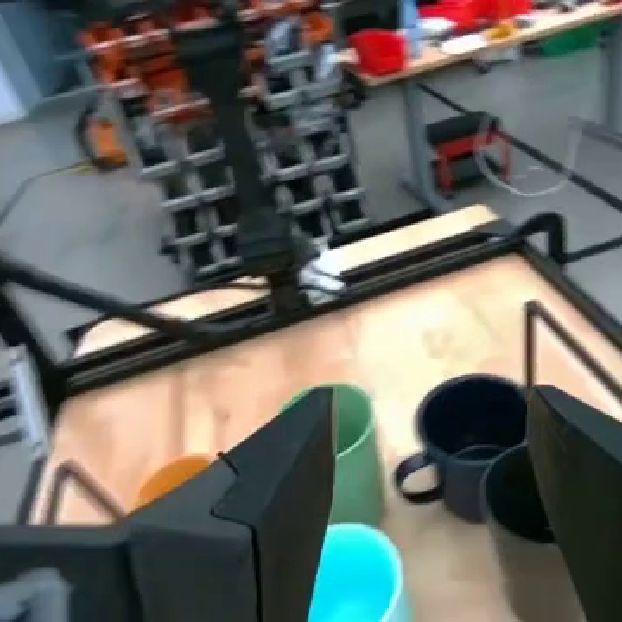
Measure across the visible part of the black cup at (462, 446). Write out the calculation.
Actual size ≈ 11.2 cm
Opposite edges: (443, 498), (489, 375)
Apparent size = √((489 − 443)² + (498 − 375)²) = 131 px
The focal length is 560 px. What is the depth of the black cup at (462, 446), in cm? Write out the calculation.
Depth = focal length × actual size ÷ apparent size = 560 × 11.2 ÷ 131 = 47.9 cm
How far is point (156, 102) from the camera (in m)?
2.153
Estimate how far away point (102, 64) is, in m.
2.054
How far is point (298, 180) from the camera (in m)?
2.354
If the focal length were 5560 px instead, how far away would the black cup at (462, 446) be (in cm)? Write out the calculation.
Depth = focal length × actual size ÷ apparent size = 5560 × 11.2 ÷ 131 = 475.4 cm
